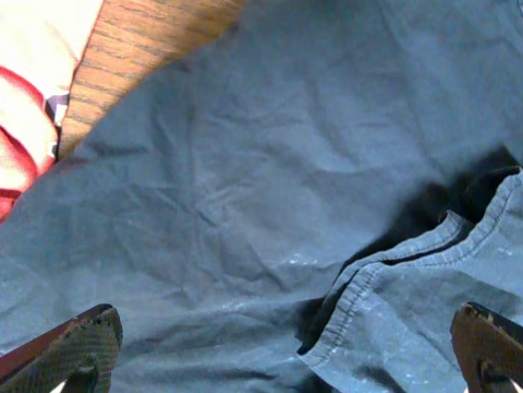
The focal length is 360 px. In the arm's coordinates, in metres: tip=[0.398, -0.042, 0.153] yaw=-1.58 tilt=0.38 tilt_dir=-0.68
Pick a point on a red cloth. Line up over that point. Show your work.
Red cloth: pixel (10, 42)
Spot straight below the gripper: (232, 207)
Gap right in the image: about -0.121 m
Gap up in the image: about 0.100 m
Image right, in the arm's axes = (cos(yaw), sin(yaw)) = (cos(-1.58), sin(-1.58)) = (-0.009, -1.000)
Image up, in the arm's axes = (-sin(yaw), cos(yaw)) = (1.000, -0.009)
Move = gap right * image right + gap up * image up = -0.121 * (-0.009, -1.000) + 0.100 * (1.000, -0.009) = (0.101, 0.120) m
Target = tip + move = (0.398, -0.042) + (0.101, 0.120) = (0.499, 0.078) m
Distance to move = sqrt(0.101^2 + 0.120^2) = 0.157 m
Lined up already (within 0.02 m)? 0.157 >= 0.02, so no
